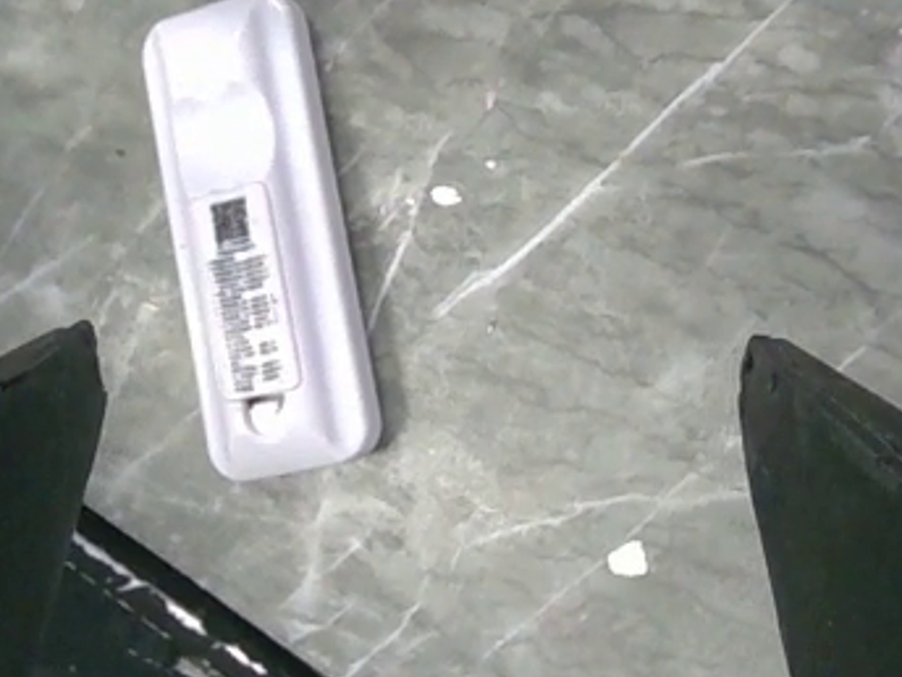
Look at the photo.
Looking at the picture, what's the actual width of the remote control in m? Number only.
0.048
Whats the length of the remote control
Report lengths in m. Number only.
0.131
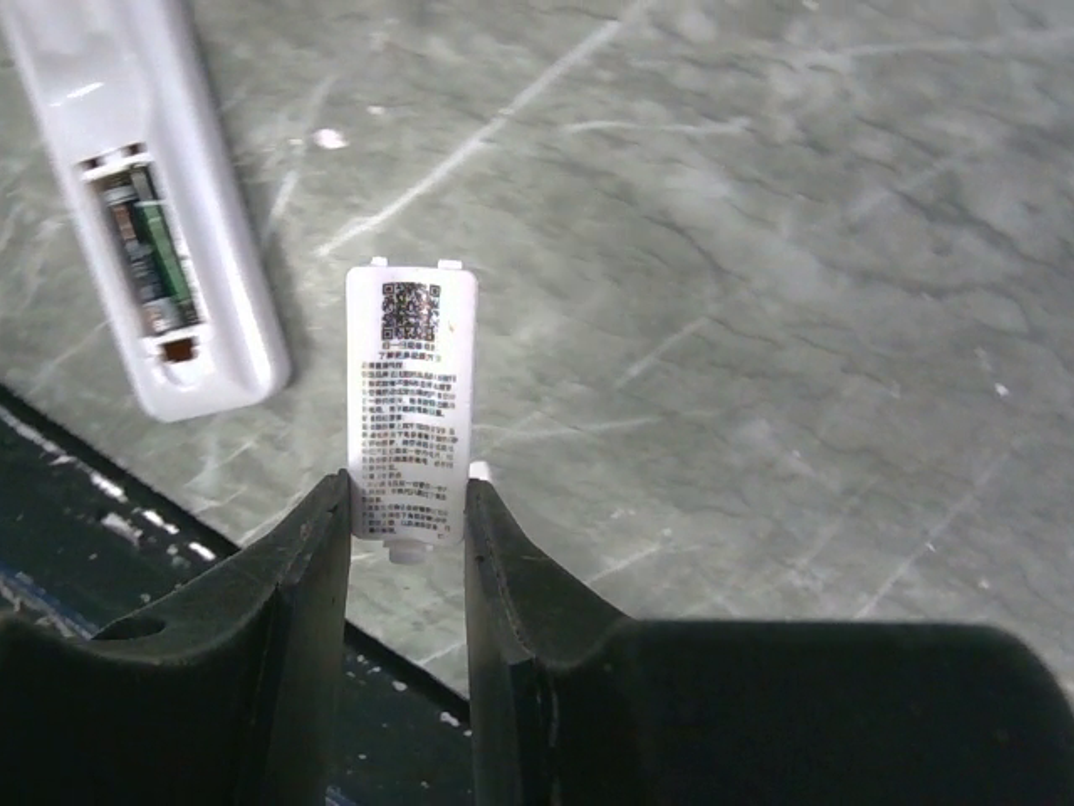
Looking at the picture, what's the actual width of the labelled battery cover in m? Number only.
0.023
